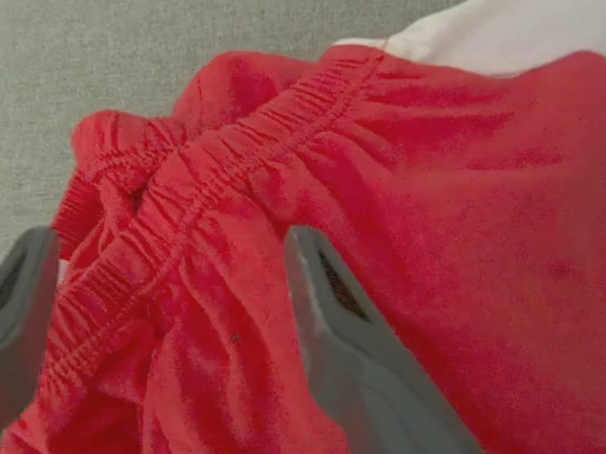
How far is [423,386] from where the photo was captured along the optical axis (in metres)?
0.079

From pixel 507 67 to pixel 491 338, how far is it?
0.224 feet

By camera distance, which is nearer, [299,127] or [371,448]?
[371,448]

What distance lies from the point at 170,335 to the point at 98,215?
1.78 inches

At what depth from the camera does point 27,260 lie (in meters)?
0.087

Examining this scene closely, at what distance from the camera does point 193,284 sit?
14.5 centimetres

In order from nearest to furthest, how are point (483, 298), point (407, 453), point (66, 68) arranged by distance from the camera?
point (407, 453)
point (483, 298)
point (66, 68)

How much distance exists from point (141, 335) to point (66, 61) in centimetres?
16.4

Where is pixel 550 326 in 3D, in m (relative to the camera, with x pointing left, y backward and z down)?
(-0.052, -0.136, 0.021)

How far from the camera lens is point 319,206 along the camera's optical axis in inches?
5.59

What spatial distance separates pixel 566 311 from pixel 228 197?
0.080m

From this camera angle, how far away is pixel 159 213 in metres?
0.150

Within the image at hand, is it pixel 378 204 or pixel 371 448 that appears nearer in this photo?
pixel 371 448

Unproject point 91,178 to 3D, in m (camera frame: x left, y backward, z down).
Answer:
(0.062, -0.160, -0.014)

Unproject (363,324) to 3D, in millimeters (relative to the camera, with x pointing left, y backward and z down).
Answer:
(-8, -89, 14)

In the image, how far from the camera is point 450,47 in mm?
159

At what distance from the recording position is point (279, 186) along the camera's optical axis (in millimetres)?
146

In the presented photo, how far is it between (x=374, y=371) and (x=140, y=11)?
229mm

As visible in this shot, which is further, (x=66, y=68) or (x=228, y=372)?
(x=66, y=68)

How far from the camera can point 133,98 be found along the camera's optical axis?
0.239 meters

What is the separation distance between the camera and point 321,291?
0.307ft

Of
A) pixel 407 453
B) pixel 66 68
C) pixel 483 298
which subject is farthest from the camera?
pixel 66 68

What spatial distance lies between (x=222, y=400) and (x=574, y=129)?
0.103 metres
